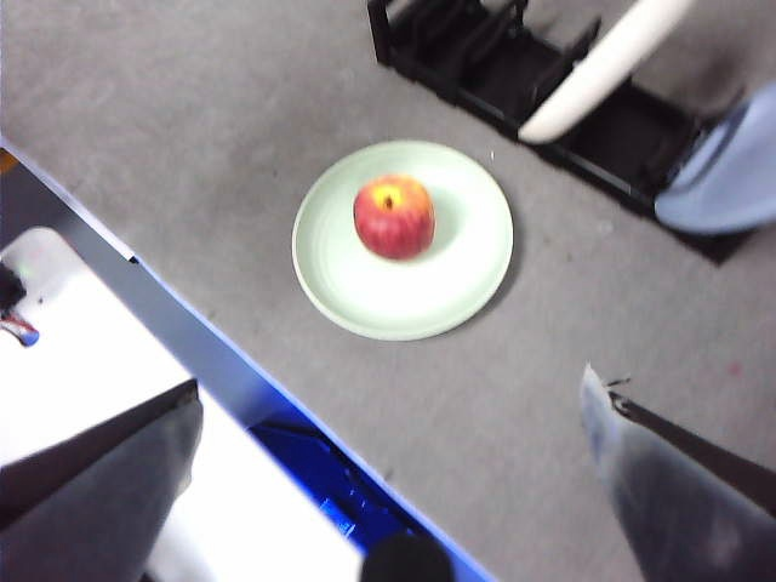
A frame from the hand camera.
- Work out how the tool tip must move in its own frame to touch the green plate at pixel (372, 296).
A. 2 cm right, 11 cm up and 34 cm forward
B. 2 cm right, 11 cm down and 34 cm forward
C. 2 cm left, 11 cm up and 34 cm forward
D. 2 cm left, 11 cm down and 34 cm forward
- D. 2 cm left, 11 cm down and 34 cm forward
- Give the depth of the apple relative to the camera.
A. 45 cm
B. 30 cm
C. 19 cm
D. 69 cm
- A. 45 cm
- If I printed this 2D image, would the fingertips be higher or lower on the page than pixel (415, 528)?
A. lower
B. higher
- B. higher
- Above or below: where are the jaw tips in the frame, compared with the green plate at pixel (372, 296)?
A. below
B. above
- A. below
